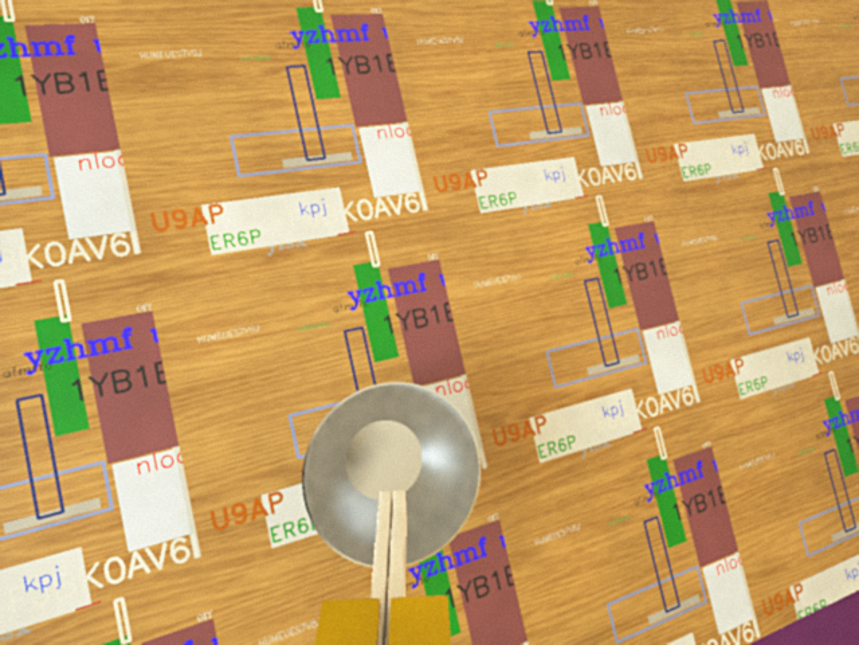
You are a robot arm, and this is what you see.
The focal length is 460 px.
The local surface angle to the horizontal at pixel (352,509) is 50°.
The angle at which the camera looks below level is 75°.
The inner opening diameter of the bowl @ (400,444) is 9.5 cm.
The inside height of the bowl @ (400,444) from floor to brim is 4.0 cm.
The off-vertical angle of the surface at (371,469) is 90°.
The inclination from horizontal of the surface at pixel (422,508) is 52°.
